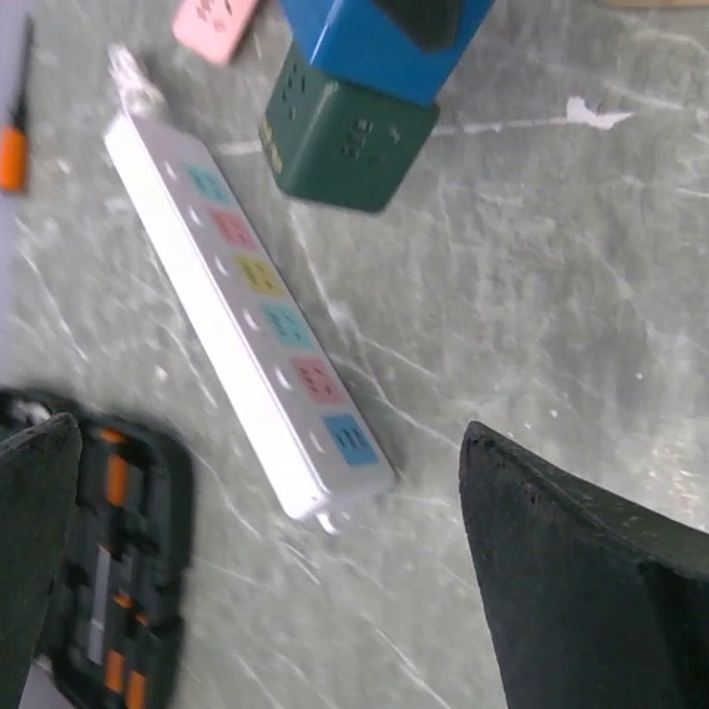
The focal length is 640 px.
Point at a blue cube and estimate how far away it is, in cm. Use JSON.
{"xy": [359, 48], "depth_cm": 23.3}
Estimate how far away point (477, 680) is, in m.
0.352
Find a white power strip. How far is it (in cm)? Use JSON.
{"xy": [330, 471], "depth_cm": 33.7}
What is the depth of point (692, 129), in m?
0.289
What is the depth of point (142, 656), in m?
0.499
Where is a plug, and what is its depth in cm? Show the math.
Location: (341, 133)
Opposite edges: (268, 107), (407, 169)
Size in pixels = √((407 - 268)² + (169 - 107)²) = 152 px
Physical size ≈ 6.7 cm
Distance = focal length × physical size / size in pixels = 640 × 6.7 / 152 = 28.2 cm
